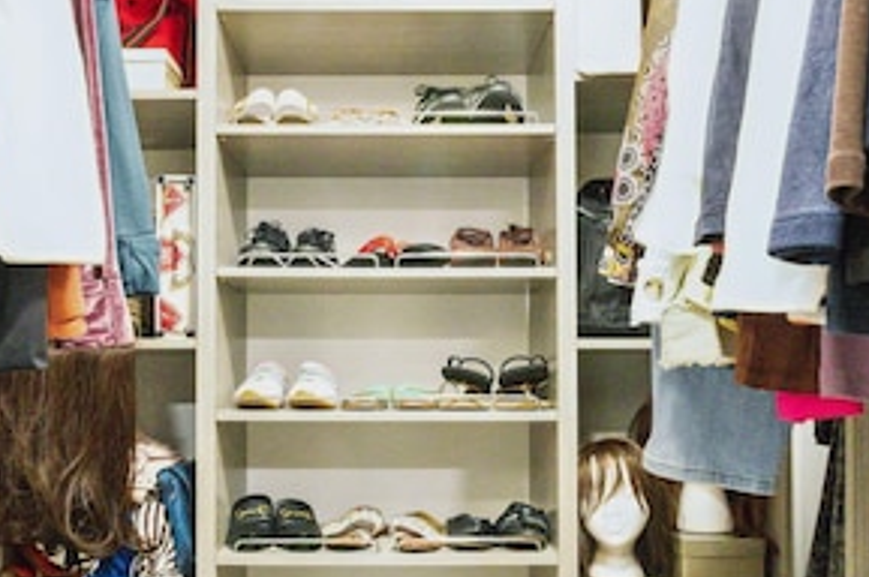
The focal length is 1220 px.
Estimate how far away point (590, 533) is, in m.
2.161
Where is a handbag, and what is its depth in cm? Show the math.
Position in the image: (590, 283)
Endpoints: (587, 181), (608, 335)
Apparent size = √((608 - 587)² + (335 - 181)²) = 155 px
Actual size ≈ 27.2 cm
Depth = focal length · actual size / apparent size = 1220 · 27.2 / 155 = 214.1 cm
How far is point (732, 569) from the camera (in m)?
2.142
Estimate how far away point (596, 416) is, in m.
2.424
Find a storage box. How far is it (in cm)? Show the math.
Position in the image: (175, 253)
Endpoints: (175, 172), (175, 335)
Apparent size = 335 - 172 = 163 px
Actual size ≈ 28.8 cm
Depth = focal length · actual size / apparent size = 1220 · 28.8 / 163 = 215.6 cm
